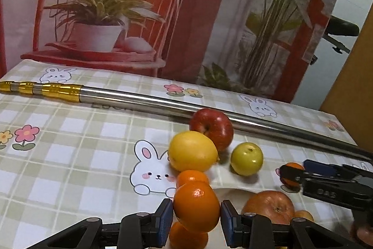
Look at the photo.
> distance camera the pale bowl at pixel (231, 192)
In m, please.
0.260 metres or so.
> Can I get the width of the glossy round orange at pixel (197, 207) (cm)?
roughly 2.9 centimetres
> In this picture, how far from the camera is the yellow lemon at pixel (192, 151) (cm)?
About 26.7 centimetres.
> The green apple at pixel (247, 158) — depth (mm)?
About 299 millimetres from the camera.
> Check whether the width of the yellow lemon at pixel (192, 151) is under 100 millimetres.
yes
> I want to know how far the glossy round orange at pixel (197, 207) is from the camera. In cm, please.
That's 13.8 centimetres.
